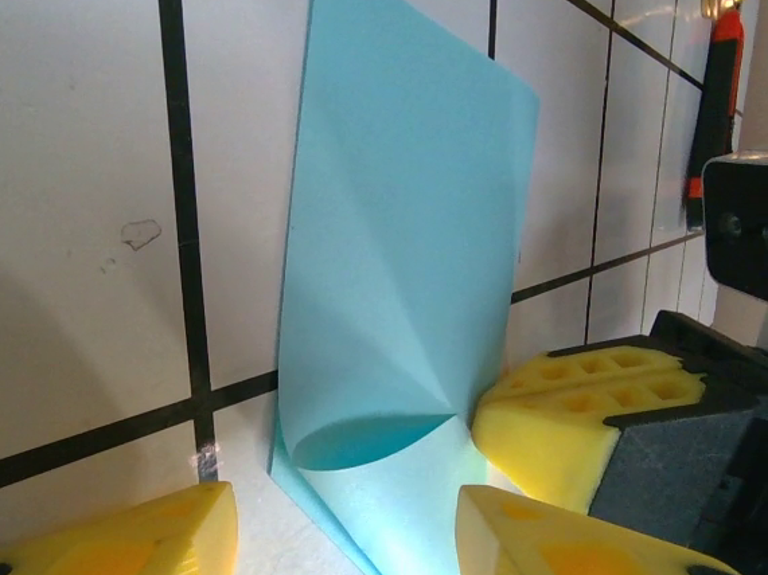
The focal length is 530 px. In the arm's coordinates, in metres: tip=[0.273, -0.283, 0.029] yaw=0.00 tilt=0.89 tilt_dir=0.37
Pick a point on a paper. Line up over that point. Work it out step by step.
Paper: pixel (414, 137)
Going straight down, the gripper lands at: (269, 475)
Gap right in the picture ≈ 0.046 m
Gap up in the picture ≈ 0.069 m
Picture right, in the arm's axes = (cos(yaw), sin(yaw)) = (cos(0.00), sin(0.00)) = (1.000, 0.000)
Picture up, in the arm's axes = (-sin(yaw), cos(yaw)) = (0.000, 1.000)
Move = gap right · picture right + gap up · picture up = 0.046 · (1.000, 0.000) + 0.069 · (0.000, 1.000) = (0.046, 0.069) m
Goal = tip + move = (0.273, -0.283) + (0.046, 0.069) = (0.319, -0.214) m
Length of the move = √(0.046² + 0.069²) = 0.083 m
Lined up before moving (within 0.02 m)? 0.083 ≥ 0.02, so no
